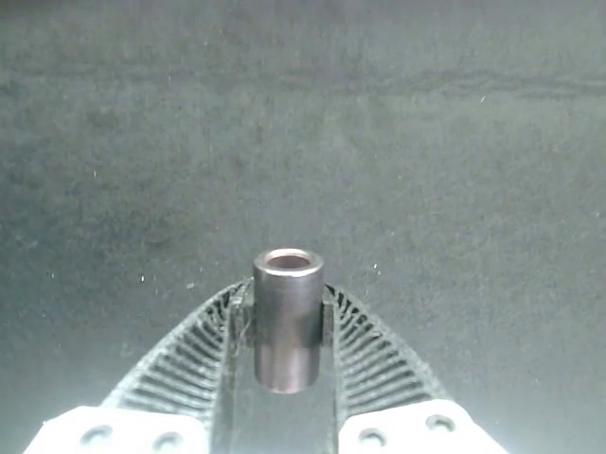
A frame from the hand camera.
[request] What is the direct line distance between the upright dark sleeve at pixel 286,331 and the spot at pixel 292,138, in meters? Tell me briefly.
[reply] Roughly 0.138m.
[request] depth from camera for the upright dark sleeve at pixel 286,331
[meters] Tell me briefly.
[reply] 0.116m or so.
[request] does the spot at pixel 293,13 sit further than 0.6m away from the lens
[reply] No.
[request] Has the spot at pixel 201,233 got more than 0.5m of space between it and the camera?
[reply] No.
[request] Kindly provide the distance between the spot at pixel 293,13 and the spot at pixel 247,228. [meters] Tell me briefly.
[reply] About 0.128m.
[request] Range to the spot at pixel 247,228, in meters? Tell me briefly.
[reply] Somewhere near 0.218m.
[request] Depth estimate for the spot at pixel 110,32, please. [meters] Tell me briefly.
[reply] Depth: 0.225m.
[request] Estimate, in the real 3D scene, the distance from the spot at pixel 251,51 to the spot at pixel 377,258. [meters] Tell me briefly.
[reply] Around 0.133m, point to point.
